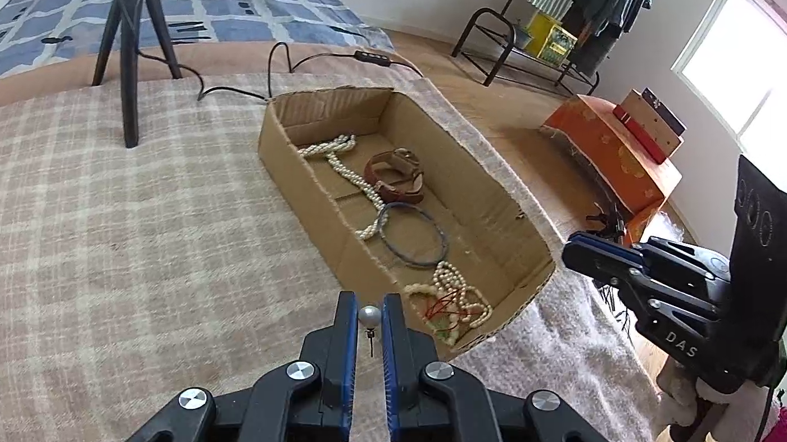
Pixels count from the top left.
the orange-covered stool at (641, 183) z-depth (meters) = 1.19
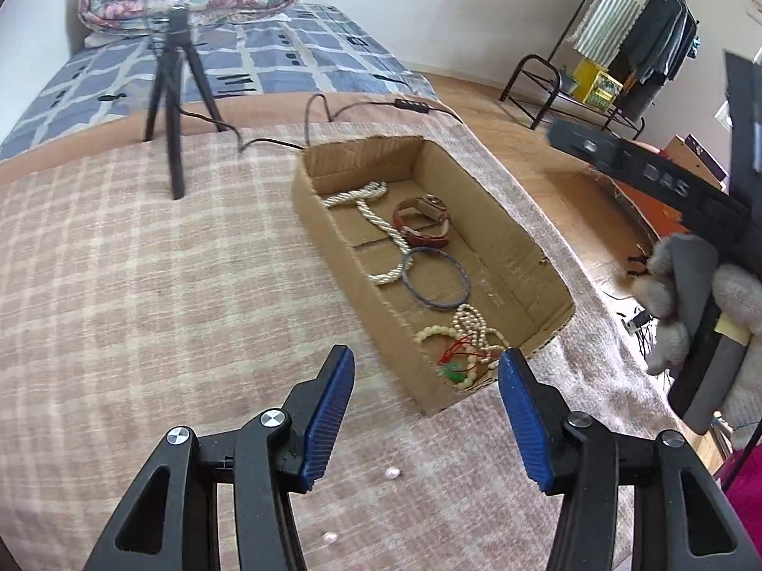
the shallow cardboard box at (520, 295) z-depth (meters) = 0.34
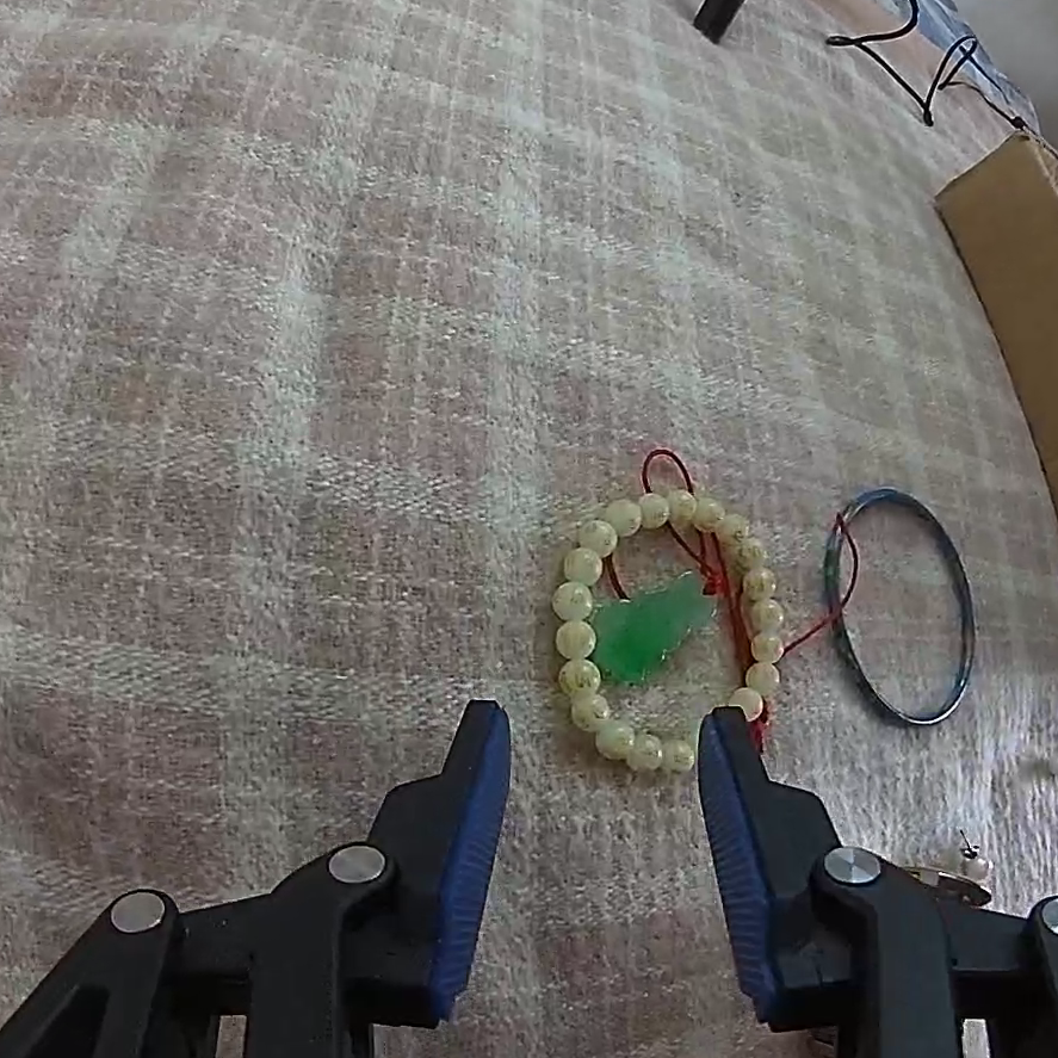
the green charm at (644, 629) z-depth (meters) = 0.15
